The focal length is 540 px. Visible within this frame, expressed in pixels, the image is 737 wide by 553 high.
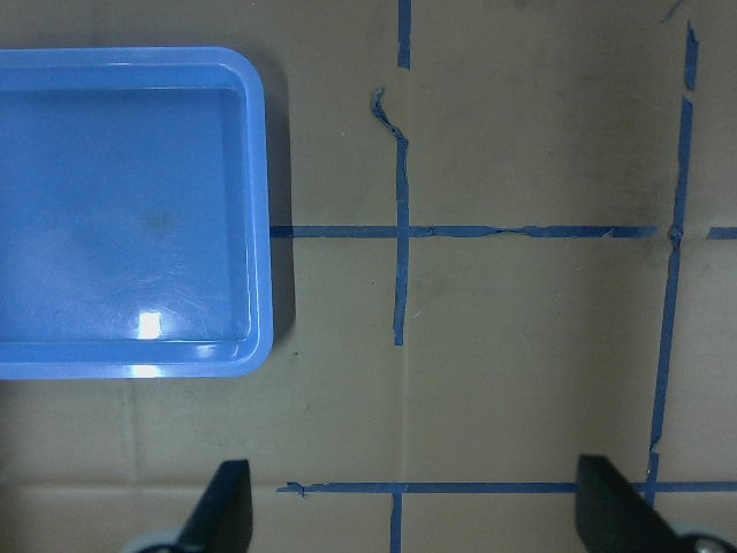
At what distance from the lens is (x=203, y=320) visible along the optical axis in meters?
0.48

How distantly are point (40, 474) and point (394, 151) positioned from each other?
444 millimetres

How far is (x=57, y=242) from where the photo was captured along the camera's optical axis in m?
0.46

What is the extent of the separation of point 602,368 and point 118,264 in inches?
17.33

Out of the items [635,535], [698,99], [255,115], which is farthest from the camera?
[698,99]

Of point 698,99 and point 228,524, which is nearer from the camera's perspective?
point 228,524

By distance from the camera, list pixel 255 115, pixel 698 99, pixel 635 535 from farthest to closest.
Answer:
pixel 698 99 > pixel 255 115 > pixel 635 535

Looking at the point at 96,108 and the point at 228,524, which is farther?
the point at 96,108

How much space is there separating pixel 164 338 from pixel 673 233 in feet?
1.50

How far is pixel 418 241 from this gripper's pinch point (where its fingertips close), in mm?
318

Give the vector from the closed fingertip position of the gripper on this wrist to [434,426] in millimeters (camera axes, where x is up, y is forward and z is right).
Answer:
(-81, 333, 47)

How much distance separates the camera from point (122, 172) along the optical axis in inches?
17.90

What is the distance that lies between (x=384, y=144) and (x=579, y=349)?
0.824ft

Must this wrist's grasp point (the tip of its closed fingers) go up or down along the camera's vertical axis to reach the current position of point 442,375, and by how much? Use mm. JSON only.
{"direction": "down", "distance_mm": 31}

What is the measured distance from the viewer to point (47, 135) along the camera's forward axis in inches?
17.70

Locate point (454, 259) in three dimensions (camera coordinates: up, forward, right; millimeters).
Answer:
(15, 467, 73)

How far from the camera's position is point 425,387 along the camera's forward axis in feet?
1.60

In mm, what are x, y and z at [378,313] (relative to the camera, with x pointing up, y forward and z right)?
(-33, 475, 7)

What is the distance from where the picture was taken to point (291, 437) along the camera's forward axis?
495 mm

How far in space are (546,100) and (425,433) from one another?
0.31m

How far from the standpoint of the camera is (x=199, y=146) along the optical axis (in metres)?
0.45

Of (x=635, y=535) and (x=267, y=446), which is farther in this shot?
(x=267, y=446)

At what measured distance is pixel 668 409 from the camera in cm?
49.0

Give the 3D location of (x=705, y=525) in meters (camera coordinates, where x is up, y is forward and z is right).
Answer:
(-0.239, 0.510, 0.321)

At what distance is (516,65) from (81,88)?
1.180 ft

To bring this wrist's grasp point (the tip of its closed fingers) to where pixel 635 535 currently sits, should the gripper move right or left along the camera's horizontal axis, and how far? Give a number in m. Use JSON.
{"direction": "right", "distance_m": 0.044}

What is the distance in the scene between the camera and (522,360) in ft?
1.58
